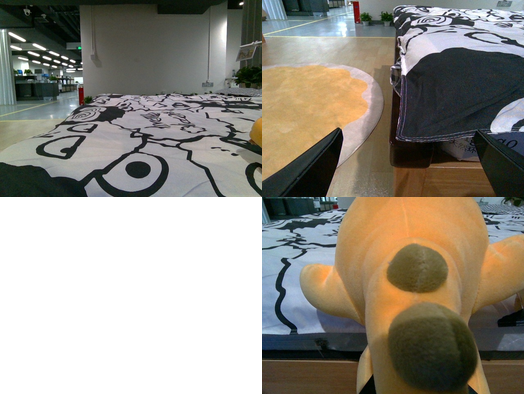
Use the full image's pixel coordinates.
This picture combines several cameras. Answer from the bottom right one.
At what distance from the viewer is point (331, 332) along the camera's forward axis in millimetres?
184

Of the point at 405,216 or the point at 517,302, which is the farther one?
the point at 517,302

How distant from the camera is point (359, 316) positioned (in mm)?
110

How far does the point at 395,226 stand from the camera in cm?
8.2

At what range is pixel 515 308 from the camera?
19.4 cm

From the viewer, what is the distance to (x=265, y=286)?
0.628 feet

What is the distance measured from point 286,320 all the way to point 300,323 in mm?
16

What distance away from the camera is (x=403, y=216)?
0.083m

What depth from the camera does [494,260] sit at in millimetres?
106

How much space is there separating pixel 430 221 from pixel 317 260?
20.9cm

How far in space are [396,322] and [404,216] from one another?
0.183 feet

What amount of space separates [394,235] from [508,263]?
78 millimetres

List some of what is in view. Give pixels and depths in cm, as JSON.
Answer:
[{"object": "black-and-white cover", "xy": [299, 258], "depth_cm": 24.8}]

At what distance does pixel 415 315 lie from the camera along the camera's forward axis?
58mm

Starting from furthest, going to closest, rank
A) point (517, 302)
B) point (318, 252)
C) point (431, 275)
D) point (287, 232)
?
point (287, 232) → point (318, 252) → point (517, 302) → point (431, 275)

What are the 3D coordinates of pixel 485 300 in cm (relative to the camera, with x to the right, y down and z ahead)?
(6.2, 0.2, 10.9)

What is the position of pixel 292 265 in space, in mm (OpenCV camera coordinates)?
(-139, -45, 225)

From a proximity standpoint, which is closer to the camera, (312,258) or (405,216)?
(405,216)
